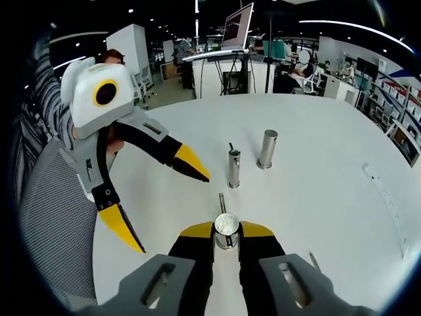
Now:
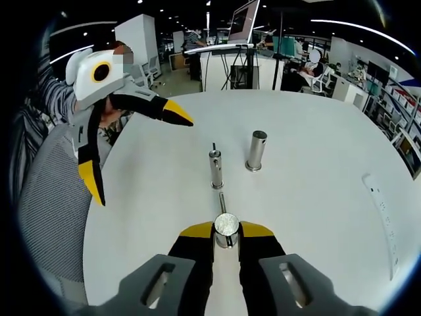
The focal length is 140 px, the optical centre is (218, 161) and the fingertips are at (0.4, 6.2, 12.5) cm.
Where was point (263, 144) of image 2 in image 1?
[274, 142]
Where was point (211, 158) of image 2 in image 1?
[231, 157]
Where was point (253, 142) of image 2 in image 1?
[265, 141]
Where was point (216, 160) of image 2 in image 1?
[236, 158]
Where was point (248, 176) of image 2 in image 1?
[260, 173]
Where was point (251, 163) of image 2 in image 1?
[263, 161]
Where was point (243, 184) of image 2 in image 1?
[255, 182]
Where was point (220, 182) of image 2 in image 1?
[236, 181]
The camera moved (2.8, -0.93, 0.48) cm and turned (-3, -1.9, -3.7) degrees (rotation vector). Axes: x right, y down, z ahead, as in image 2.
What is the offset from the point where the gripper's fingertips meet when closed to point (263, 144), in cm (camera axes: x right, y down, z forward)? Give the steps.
Same point in image 1: (274, 142)
Lens distortion: too large to triangulate
Depth by eye ≈ 17.8 cm
Right of the camera ≈ 5.9 cm
Down from the camera ≈ -2.2 cm
From the fingertips = (right, down, depth) - fingertips = (5.9, -2.2, 17.8) - (0.4, 6.2, 12.5) = (5.5, -8.4, 5.3) cm
If I closed now, would that point be between the fingertips? no
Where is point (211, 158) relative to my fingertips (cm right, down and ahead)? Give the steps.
Same point in image 1: (231, 157)
Lens distortion: small
Corrected for the turn = (231, 157) rotated by (3, 1.9, 3.7) degrees = (236, 151)
Parallax in x = 236 - 211 = 25 px
Pixels from centre = 236 - 218 = 18 px
Depth = (focal length × move right - pixels from centre × move ahead) / parallax = (140 × 2.8 - 18 × 0.48) / 25 = (392 - 8.64) / 25 = 383.36 / 25 = 15.3 cm
Right of the camera = (x - centre x) × depth / focal length = (211 - 218) × 15.3 / 140 = -0.8 cm
Down from the camera = (y - centre y) × depth / focal length = (158 - 161) × 15.3 / 140 = -0.3 cm
From the fingertips = (right, down, depth) - fingertips = (-0.8, -0.3, 15.3) - (0.4, 6.2, 12.5) = (-1.2, -6.5, 2.8) cm
If I closed now, would that point be between the fingertips? no
